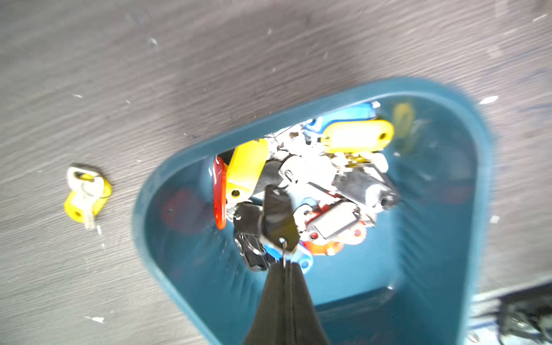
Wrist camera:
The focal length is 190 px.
The point at (229,224) appears at a camera distance of 15.7 centimeters.
In the comparison between the point at (257,267) and the point at (330,324), the closer to the camera is the point at (257,267).
Comparing the point at (503,198) and the point at (454,79), the smaller distance from the camera belongs to the point at (454,79).
The z-distance from the camera to the point at (352,217) is 15.1 centimeters.
The depth of the point at (377,191) is 14.4 centimeters.
